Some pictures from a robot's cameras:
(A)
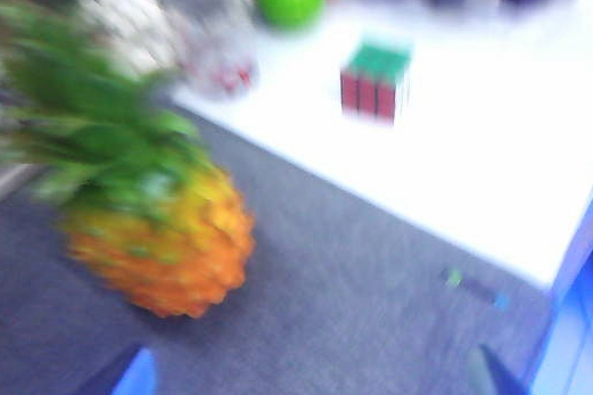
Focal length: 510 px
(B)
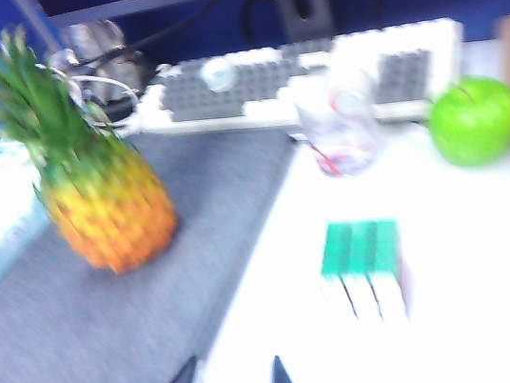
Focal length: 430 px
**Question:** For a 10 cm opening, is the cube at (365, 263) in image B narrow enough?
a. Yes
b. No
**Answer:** a.

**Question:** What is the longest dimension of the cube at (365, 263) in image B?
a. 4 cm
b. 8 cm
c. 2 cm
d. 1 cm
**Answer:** b.

